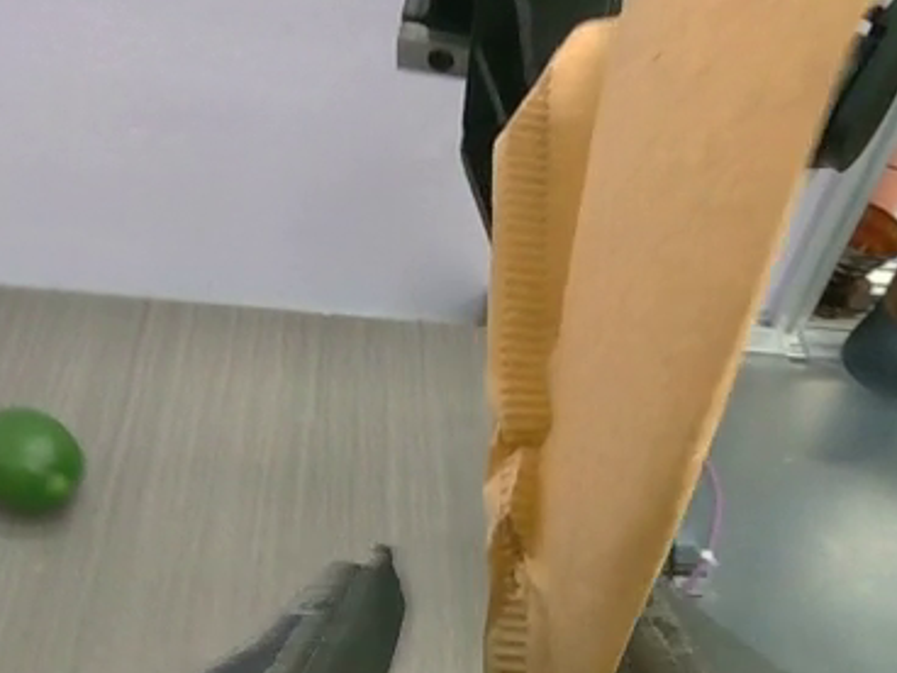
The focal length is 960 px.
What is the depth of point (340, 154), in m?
0.768
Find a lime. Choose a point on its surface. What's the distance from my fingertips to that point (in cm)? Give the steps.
Where the fingertips would meet: at (497, 583), depth ≈ 14.9 cm
Lime: at (28, 462), depth ≈ 62.5 cm
Forward = object depth − fingertip depth = 62.5 − 14.9 = 47.6 cm
Right of the fingertips ≈ -31.9 cm
Down from the fingertips ≈ -2.1 cm
Straight-line distance = √(forward² + right² + down²) = √(47.6² + (-31.9)² + (-2.1)²) = 57.3 cm
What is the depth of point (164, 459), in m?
0.712
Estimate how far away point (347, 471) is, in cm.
73.4
